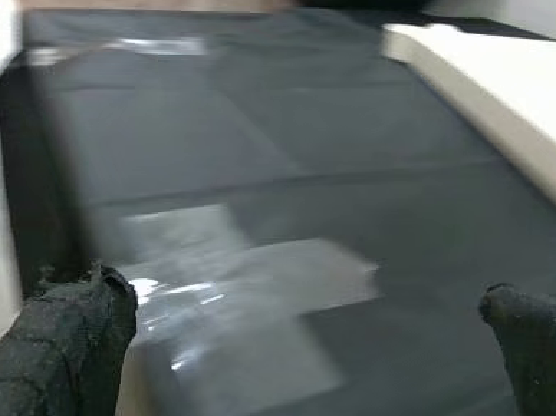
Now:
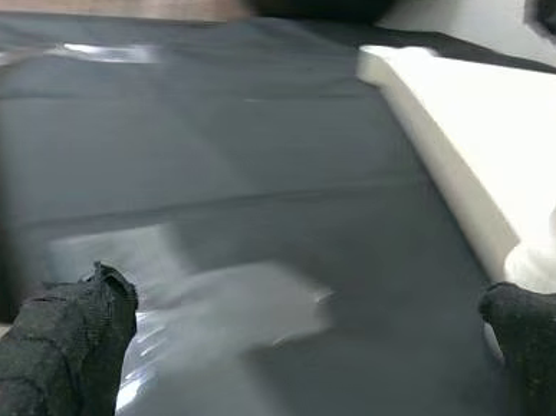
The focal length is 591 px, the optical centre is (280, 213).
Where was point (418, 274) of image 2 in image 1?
[463, 251]
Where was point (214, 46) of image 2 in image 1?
[261, 36]
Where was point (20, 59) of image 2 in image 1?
[78, 53]
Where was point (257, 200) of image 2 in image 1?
[307, 181]
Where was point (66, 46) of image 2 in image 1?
[120, 40]
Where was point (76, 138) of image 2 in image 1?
[135, 125]
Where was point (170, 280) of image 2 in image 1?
[226, 254]
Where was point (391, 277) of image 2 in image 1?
[437, 253]
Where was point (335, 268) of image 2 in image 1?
[382, 245]
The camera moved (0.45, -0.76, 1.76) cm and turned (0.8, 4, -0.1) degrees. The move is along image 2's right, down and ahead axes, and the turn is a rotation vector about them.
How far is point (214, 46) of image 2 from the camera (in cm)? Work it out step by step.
Same point in image 1: (261, 36)
Lens distortion: small
Corrected for the turn = (261, 36) rotated by (-0.8, -4, 0.1) degrees = (220, 44)
Parallax in x = 220 - 214 = 6 px, too small to triangulate
Depth: about 73.3 cm
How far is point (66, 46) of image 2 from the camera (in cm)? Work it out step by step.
Same point in image 1: (120, 40)
Lens distortion: small
Corrected for the turn = (120, 40) rotated by (-0.8, -4, 0.1) degrees = (76, 45)
Parallax in x = 76 - 66 = 10 px
Pixels from centre = 76 - 280 = -204 px
Depth = (focal length * move right - pixels from centre * move ahead) / parallax = (591 * 0.45 - (-204) * 1.76) / 10 = (265.95 - (-359.04)) / 10 = 624.99 / 10 = 62.5 cm
